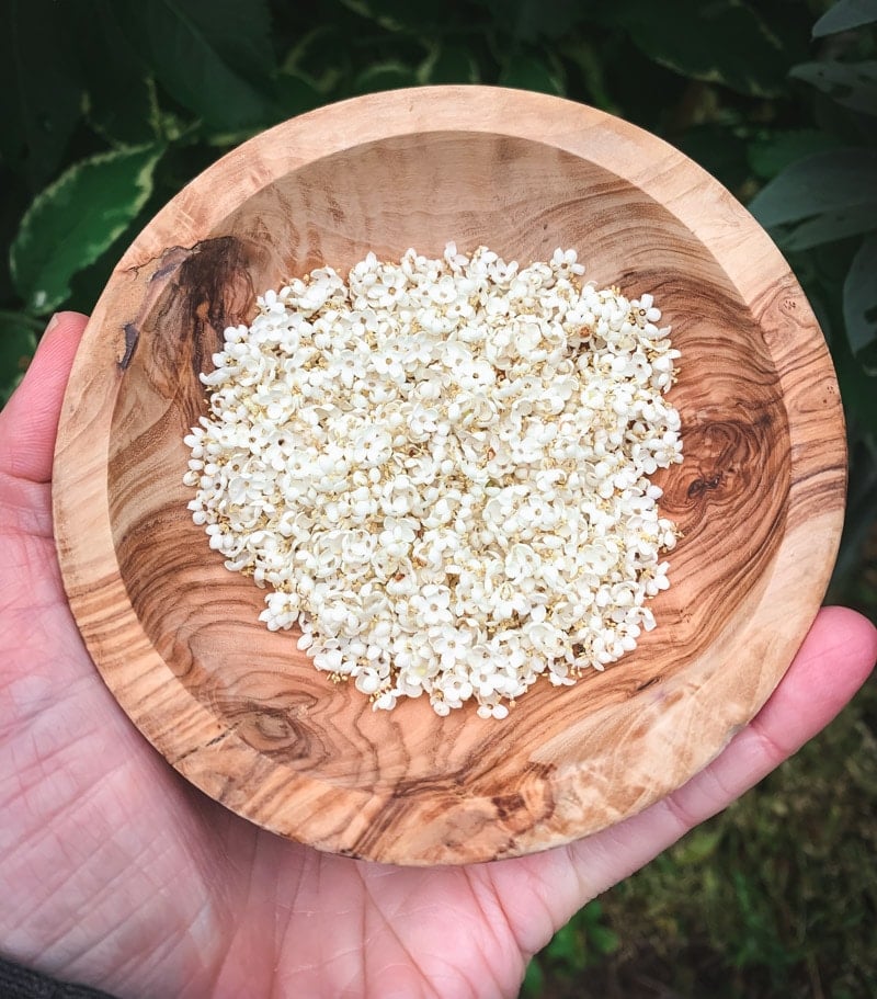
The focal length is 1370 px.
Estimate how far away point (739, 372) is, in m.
0.23
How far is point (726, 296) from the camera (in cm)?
22.4
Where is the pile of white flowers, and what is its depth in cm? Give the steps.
Pixel: (443, 473)
Edges: (193, 429), (671, 521)
Span in the image = sqrt((671 - 193)**2 + (521 - 429)**2) = 487 px
Real span ~ 8.0 cm
Distance = focal length * real span / span in the image = 1370 * 8.0 / 487 = 22.5 cm
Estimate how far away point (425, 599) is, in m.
0.22
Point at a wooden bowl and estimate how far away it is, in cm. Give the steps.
Pixel: (713, 498)
Edges: (137, 723), (762, 235)
Span in the image = sqrt((762 - 137)**2 + (723 - 235)**2) = 793 px
Real span ~ 12.9 cm
Distance = focal length * real span / span in the image = 1370 * 12.9 / 793 = 22.3 cm
